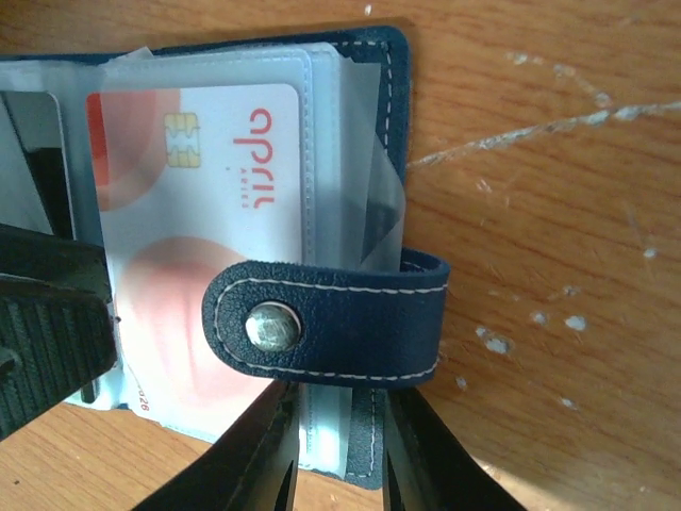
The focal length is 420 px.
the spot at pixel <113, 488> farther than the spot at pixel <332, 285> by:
0.086 meters
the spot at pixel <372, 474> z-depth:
0.098 meters
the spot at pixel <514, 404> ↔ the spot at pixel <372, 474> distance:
0.038 meters
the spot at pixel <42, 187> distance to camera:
0.107 meters
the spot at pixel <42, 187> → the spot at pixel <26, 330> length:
0.056 meters
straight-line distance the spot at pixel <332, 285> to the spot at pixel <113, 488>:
0.147 meters
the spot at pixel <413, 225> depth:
0.086 meters
